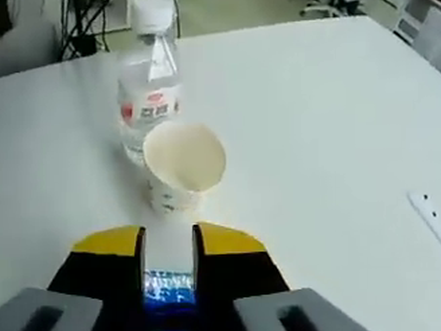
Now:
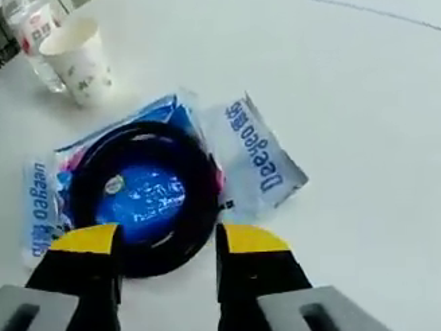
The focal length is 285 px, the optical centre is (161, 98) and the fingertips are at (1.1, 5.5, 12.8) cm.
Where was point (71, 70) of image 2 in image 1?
[167, 196]
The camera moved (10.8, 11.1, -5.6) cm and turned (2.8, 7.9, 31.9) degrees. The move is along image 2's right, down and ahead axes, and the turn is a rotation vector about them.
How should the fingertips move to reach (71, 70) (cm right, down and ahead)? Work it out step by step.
Match in image 1: (167, 196)
Lens distortion: small
Corrected for the turn = (167, 196) rotated by (-2.8, -7.9, -31.9) degrees = (185, 203)
Disparity in y = 203 - 70 = 133 px
Pixels from centre = 203 - 98 = 105 px
Depth = (focal length * move down - pixels from centre * move ahead) / disparity = (285 * 11.1 - 105 * (-5.6)) / 133 = (3163.5 - (-588)) / 133 = 3751.5 / 133 = 28.2 cm
Right of the camera ~ -9.2 cm
Down from the camera ~ -2.9 cm
Offset = (right, down, depth) - fingertips = (-9.2, -2.9, 28.2) - (1.1, 5.5, 12.8) = (-10.3, -8.4, 15.4) cm
Between the fingers? no
